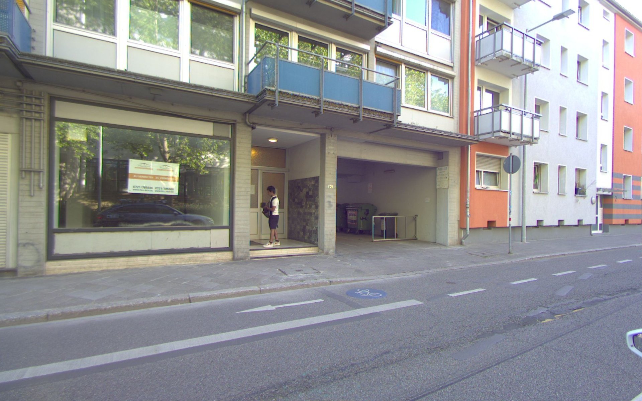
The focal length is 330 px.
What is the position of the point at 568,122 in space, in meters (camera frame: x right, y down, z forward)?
(12.16, -3.85, 16.33)

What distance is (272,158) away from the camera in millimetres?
11342

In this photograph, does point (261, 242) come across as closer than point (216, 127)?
No

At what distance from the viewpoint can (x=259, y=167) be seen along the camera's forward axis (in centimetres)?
1102

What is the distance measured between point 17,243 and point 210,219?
4327mm

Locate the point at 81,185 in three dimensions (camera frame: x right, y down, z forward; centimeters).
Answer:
(-816, -56, 1111)

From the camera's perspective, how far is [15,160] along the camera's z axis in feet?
20.0

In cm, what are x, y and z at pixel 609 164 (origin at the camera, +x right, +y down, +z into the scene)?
(1631, -211, 1876)

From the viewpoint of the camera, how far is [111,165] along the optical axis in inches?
667

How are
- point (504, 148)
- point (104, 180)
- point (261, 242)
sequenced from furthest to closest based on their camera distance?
point (104, 180) > point (504, 148) > point (261, 242)

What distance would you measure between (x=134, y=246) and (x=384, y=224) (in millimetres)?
9868

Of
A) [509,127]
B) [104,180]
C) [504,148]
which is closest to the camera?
[509,127]

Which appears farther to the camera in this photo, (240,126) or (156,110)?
(240,126)

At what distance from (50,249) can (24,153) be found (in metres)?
1.79

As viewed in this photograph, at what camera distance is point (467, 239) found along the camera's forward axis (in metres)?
12.7

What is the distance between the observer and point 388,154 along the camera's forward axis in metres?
11.4

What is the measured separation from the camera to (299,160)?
423 inches

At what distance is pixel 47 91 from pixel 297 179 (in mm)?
6395

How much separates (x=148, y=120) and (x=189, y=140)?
4.42ft

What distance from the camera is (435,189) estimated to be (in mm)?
12530

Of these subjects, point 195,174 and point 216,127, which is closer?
point 216,127

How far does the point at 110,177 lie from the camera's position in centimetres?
1860

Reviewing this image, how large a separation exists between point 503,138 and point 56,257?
1404cm
